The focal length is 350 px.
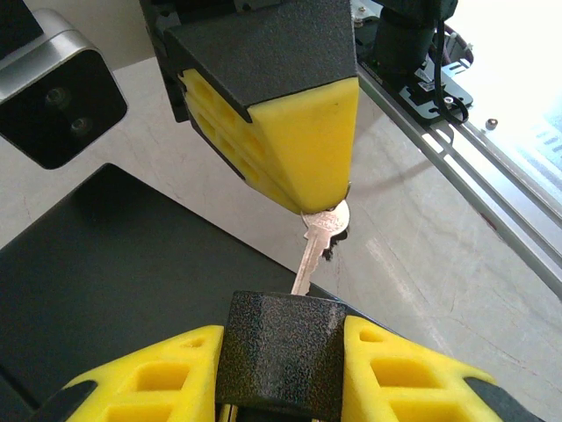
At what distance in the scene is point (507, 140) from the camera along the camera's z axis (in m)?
0.357

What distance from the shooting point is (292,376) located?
0.247ft

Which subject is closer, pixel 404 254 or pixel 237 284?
pixel 237 284

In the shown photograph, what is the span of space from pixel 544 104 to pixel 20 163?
58.8cm

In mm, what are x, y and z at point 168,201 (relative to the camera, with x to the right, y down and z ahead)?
(-40, -4, 128)

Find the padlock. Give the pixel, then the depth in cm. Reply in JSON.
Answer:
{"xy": [283, 330], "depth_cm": 8.1}

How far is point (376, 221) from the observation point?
316 mm

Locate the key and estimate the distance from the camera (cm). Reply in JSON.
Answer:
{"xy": [313, 248], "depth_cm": 10.8}

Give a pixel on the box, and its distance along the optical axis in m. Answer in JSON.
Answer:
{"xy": [105, 272], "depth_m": 0.113}

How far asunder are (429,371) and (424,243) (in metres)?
0.257

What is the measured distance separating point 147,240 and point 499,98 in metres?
0.429

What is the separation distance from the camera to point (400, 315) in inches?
10.65

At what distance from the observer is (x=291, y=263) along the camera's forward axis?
299mm

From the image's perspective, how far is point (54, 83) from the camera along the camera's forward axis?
11.0 centimetres

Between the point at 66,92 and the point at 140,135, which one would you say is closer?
the point at 66,92

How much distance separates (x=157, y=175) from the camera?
0.358m

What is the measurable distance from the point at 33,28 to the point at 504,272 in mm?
337

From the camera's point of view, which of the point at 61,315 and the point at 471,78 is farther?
the point at 471,78

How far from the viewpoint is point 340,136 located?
0.103 metres

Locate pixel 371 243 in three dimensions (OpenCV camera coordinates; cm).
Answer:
(8.4, 2.8, 30.5)
